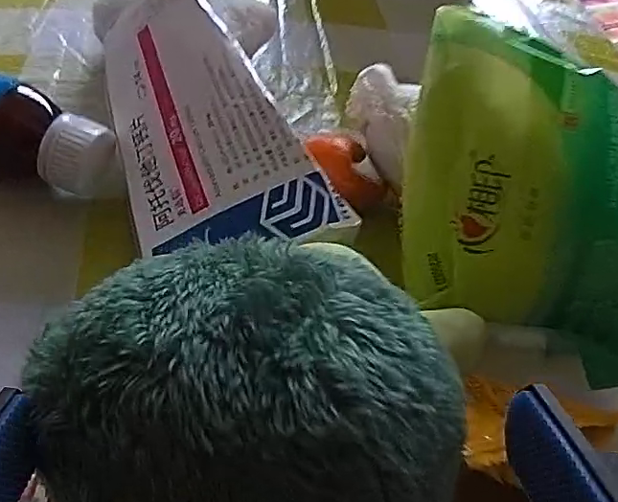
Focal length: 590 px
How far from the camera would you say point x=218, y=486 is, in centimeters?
Approx. 8.8 centimeters.
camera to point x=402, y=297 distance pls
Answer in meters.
Approx. 0.112 meters.
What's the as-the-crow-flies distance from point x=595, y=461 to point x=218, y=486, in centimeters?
Approx. 6.2 centimeters.
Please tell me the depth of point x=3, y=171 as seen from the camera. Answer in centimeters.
Approx. 22.9 centimeters.
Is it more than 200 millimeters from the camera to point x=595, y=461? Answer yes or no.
No.
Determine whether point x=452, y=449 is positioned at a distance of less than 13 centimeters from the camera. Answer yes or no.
Yes.
